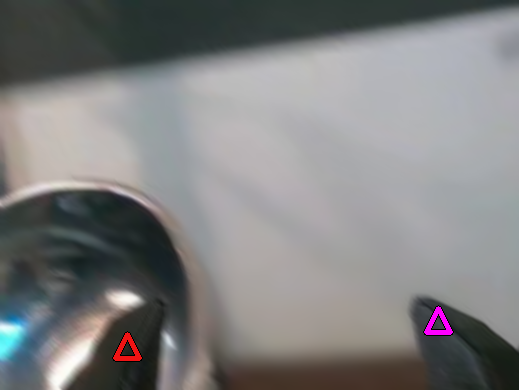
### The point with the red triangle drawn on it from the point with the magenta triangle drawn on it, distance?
Around 0.055 m.

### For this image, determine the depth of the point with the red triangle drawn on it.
I'd say 0.087 m.

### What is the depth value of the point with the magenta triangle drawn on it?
Its depth is about 0.100 m.

